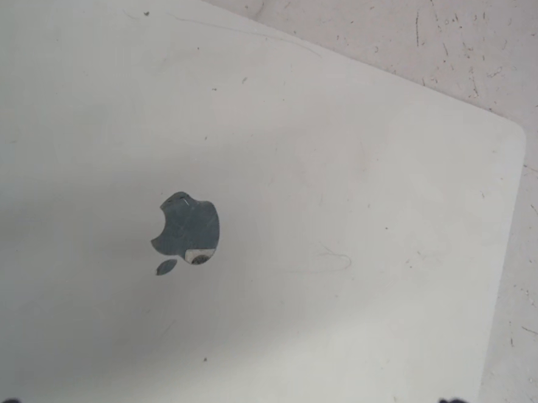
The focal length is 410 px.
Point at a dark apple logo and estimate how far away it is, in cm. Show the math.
Pixel: (189, 236)
Edges: (165, 220), (218, 238)
Size in pixels = √((218 - 165)² + (238 - 220)²) = 56 px
Actual size ≈ 2.6 cm
Distance = focal length · actual size / size in pixels = 410 · 2.6 / 56 = 19.0 cm
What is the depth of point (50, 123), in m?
0.198
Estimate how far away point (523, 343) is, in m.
0.211
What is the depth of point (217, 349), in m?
0.185
